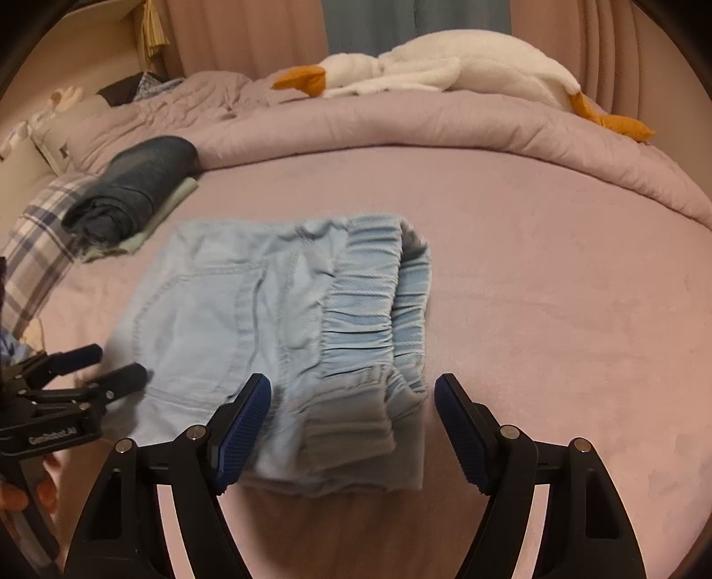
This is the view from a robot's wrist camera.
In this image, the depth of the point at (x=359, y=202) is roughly 269 mm.
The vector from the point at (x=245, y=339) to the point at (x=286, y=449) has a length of 77 mm.
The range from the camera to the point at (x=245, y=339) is 154 mm.
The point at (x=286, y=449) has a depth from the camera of 97 mm.
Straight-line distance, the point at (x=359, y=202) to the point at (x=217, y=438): 252 mm.
